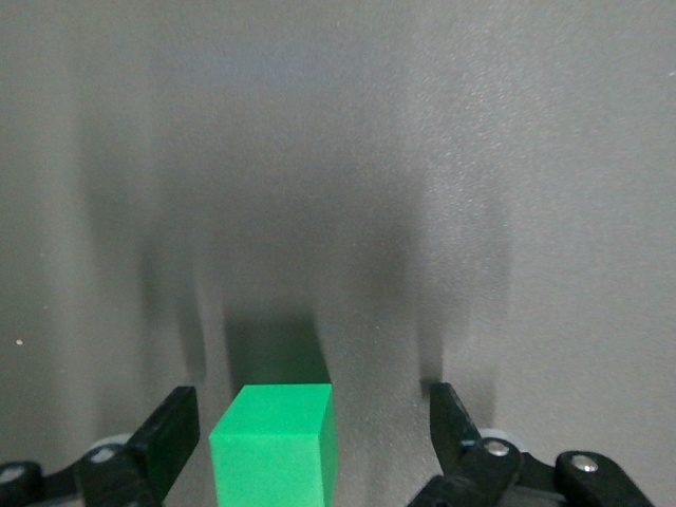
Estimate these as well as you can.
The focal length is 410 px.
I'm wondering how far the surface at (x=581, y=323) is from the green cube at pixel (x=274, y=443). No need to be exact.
~4 inches
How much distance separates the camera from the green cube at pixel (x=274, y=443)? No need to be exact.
~5 inches
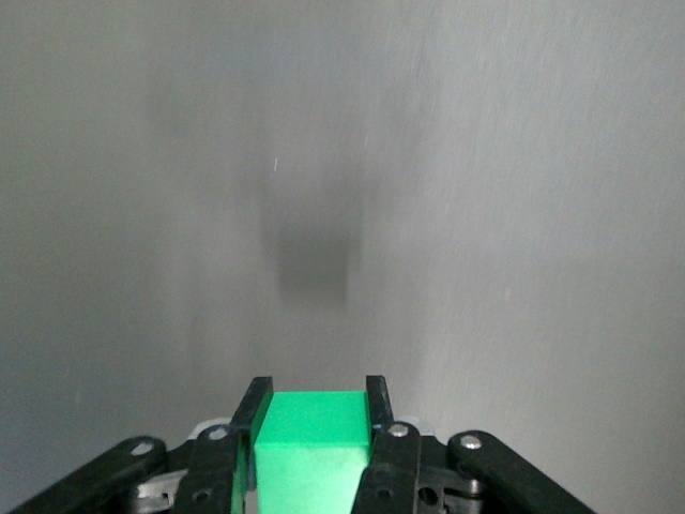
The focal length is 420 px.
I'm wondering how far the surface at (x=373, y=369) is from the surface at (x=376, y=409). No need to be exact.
~4 inches
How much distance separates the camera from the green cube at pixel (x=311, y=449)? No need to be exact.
~5 inches
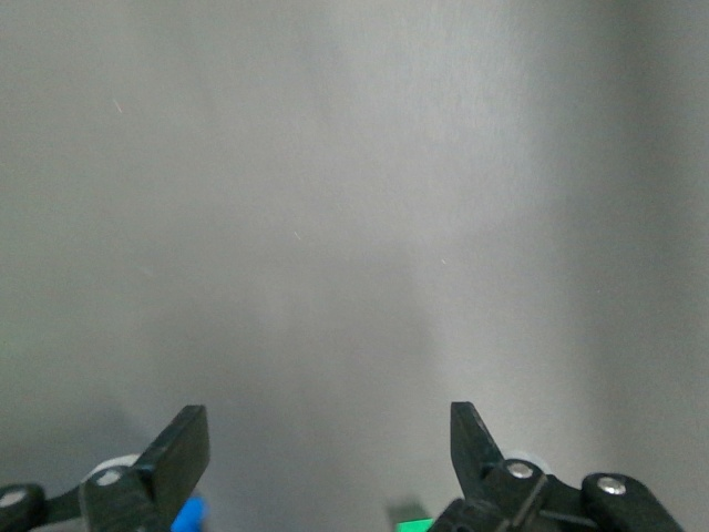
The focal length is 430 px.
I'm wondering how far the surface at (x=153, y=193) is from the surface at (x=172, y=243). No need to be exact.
~2 inches
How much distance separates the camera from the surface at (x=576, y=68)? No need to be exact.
~13 inches
